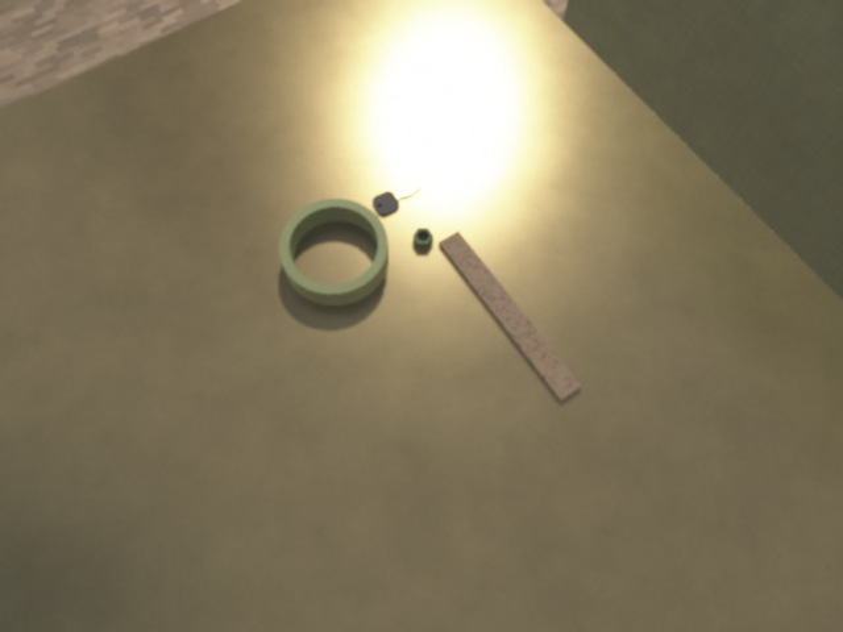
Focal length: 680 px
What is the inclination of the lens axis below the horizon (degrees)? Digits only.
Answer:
67
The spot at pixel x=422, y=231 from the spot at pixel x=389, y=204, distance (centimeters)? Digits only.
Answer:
4
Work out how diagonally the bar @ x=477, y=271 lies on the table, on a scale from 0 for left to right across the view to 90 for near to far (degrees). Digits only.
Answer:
56
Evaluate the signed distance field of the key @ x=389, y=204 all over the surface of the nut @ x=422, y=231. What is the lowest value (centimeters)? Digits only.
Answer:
3
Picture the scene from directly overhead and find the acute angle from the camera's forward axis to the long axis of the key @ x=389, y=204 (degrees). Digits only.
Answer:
59
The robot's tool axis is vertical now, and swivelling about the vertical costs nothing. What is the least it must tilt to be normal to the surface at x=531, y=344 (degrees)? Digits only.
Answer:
0
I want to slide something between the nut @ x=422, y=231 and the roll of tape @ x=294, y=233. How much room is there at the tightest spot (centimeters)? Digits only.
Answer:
2
